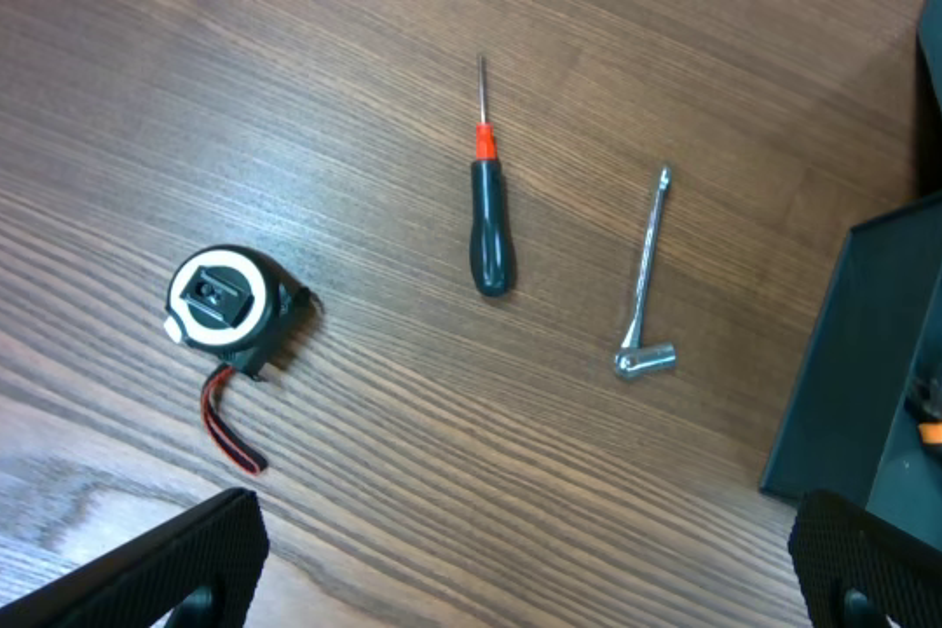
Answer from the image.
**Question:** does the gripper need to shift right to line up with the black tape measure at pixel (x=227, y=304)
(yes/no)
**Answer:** No.

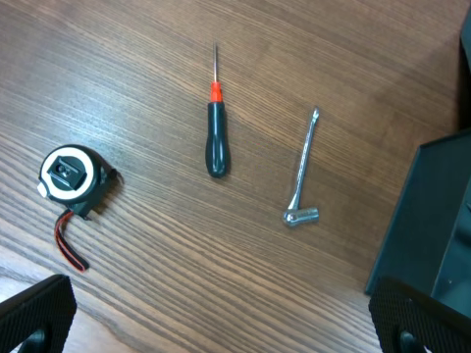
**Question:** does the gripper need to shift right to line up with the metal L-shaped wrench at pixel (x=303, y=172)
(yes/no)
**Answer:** Yes.

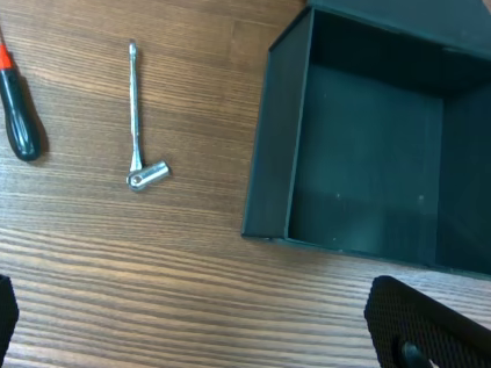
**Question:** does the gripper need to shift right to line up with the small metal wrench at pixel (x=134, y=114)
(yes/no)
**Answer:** No.

